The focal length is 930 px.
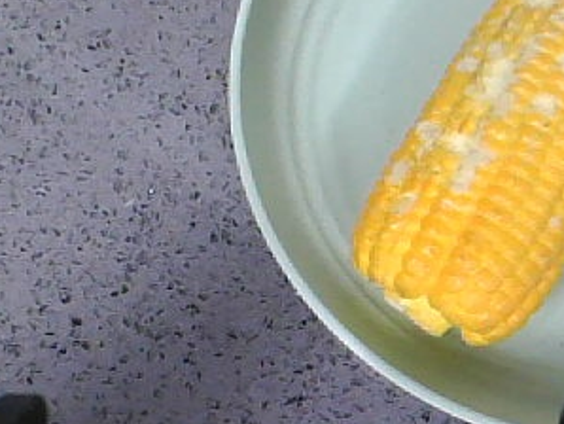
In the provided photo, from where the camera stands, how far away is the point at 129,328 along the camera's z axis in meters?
0.260

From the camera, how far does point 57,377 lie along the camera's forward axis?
0.848 ft

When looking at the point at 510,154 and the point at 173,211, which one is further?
the point at 173,211

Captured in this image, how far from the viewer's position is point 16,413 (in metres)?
0.109

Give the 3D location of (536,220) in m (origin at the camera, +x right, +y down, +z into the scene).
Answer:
(0.058, 0.002, 0.212)

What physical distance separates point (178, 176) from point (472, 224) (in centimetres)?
9.2

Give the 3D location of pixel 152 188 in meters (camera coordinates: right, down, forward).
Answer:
(-0.037, -0.007, 0.269)

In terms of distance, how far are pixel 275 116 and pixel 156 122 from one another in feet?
0.129

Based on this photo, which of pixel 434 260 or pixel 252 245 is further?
pixel 252 245

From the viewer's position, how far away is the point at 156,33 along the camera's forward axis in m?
0.281

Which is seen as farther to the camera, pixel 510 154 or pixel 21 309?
pixel 21 309

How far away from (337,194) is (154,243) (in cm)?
5.4

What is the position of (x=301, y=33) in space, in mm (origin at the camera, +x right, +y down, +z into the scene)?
(6, -50, 264)

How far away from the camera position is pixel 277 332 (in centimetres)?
25.4

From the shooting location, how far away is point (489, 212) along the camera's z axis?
21.3cm

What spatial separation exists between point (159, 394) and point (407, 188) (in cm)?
9.0

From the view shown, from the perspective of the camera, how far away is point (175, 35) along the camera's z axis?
0.280 metres

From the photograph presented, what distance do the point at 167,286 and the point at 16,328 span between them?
0.044m

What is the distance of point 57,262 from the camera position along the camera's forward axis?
10.52 inches

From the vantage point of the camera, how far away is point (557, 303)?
0.240 m

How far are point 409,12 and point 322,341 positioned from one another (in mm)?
97
